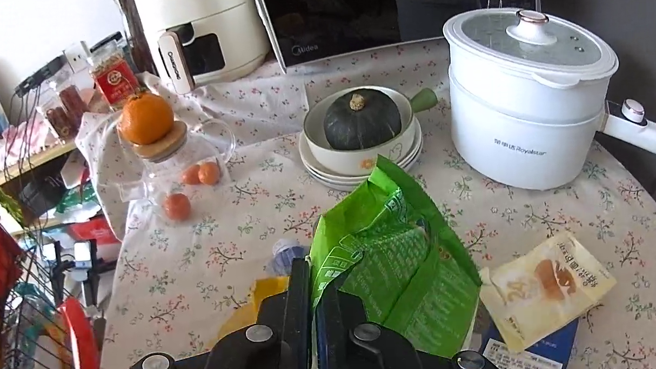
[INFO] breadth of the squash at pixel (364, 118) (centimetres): 9.7
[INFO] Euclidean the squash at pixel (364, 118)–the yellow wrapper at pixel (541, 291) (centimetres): 27.7
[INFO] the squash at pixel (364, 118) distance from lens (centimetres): 38.8
